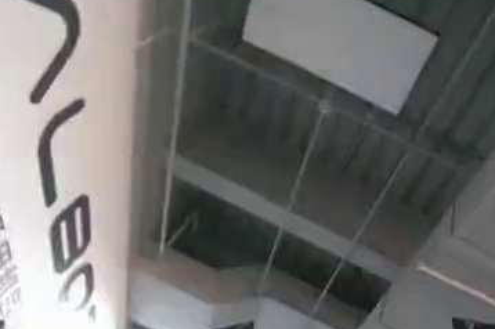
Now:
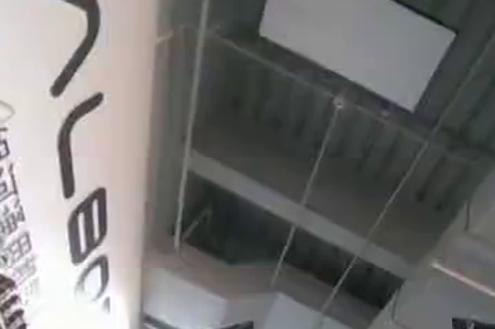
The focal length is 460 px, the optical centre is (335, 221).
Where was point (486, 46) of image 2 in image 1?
[468, 49]
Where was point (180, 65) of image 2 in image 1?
[163, 70]
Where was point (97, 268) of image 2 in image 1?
[81, 276]
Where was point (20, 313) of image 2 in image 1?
[0, 324]
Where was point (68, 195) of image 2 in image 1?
[49, 203]
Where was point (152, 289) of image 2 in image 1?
[138, 296]
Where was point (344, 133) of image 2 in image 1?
[330, 136]
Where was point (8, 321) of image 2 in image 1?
out of view
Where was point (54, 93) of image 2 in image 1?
[33, 99]
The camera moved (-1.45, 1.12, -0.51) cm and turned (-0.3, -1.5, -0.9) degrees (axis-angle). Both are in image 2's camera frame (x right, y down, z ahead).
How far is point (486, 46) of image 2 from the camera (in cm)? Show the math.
Match in image 1: (468, 49)
Lens distortion: small
With the camera's turn undone = (468, 49) rotated by (0.3, 1.5, 0.9) degrees = (484, 47)
Shift in x = 484 - 486 = -2 px, too small to triangulate
Depth by eye ≈ 304.5 cm
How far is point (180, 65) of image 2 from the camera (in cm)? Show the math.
Match in image 1: (163, 70)
Lens distortion: small
With the camera's turn undone = (163, 70) rotated by (0.3, 1.5, 0.9) degrees = (179, 66)
Shift in x = 179 - 180 = -1 px, too small to triangulate
Depth by eye ≈ 351.6 cm
